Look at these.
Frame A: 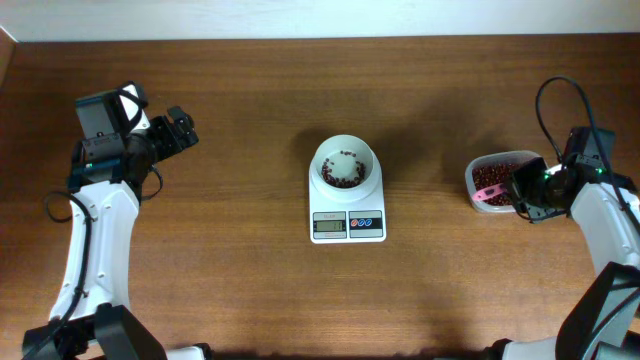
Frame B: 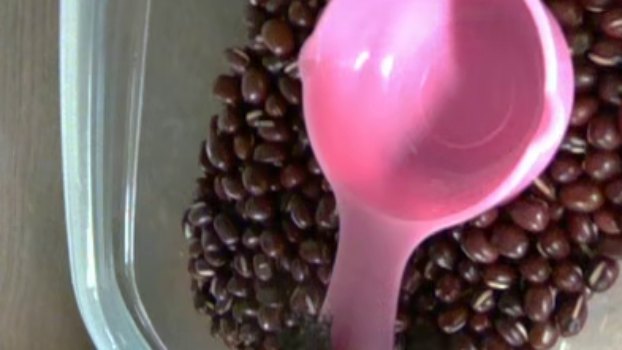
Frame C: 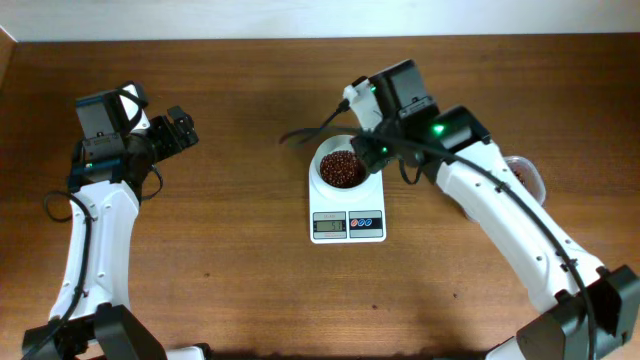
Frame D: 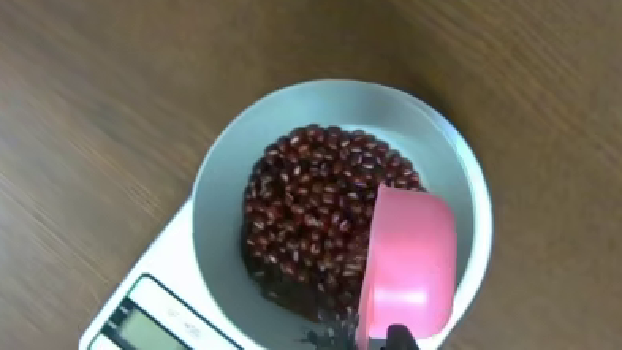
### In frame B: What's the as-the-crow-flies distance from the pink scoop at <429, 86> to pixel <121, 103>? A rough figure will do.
157 mm

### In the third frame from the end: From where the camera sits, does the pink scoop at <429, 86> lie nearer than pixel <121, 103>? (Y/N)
Y

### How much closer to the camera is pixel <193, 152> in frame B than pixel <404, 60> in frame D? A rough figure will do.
99 mm

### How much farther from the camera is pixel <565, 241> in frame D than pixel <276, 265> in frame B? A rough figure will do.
159 mm

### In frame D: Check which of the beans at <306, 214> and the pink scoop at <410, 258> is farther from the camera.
the beans

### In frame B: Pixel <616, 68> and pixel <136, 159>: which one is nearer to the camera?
pixel <616, 68>

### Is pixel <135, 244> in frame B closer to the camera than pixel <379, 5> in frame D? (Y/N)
Y

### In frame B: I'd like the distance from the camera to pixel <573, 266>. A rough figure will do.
93 mm

